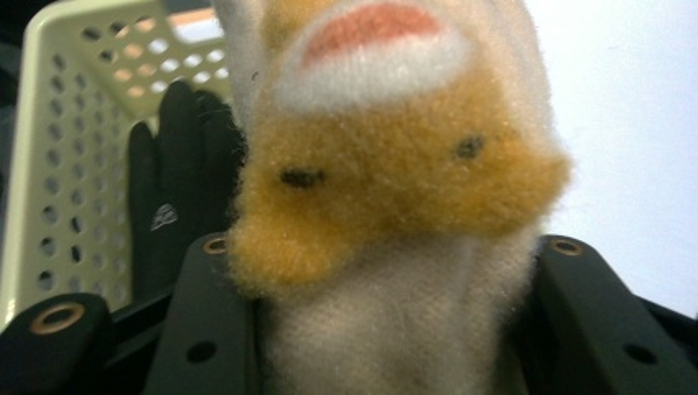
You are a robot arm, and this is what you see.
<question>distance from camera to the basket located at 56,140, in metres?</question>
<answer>~0.176 metres</answer>
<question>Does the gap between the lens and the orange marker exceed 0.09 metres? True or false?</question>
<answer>No orange marker visible</answer>
